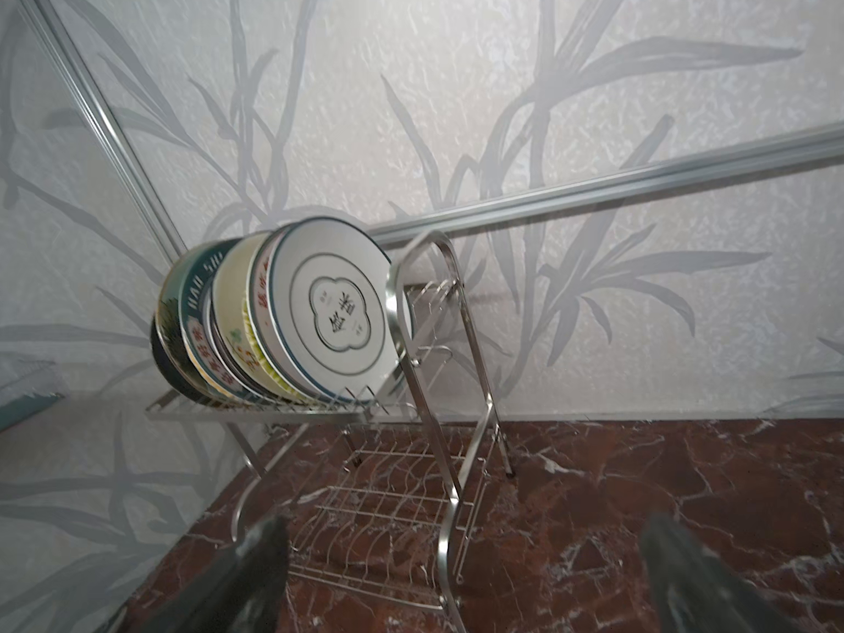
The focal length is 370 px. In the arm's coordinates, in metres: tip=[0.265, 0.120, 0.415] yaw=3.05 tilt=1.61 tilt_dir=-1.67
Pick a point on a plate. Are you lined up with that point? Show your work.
Plate: at (329, 267)
Spot straight below the gripper: below the image
Gap right in the image ≈ -0.148 m
Gap up in the image ≈ 0.333 m
Image right, in the arm's axes = (cos(yaw), sin(yaw)) = (cos(3.05), sin(3.05)) = (-0.996, 0.091)
Image up, in the arm's axes = (-sin(yaw), cos(yaw)) = (-0.091, -0.996)
Move = gap right × image right + gap up × image up = -0.148 × (-0.996, 0.091) + 0.333 × (-0.091, -0.996) = (0.117, -0.345) m
Target = tip + move = (0.265, 0.120) + (0.117, -0.345) = (0.382, -0.225) m
Length of the move = √(0.117² + (-0.345)²) = 0.364 m
Lined up (within 0.02 m)? 0.364 ≥ 0.02, so no
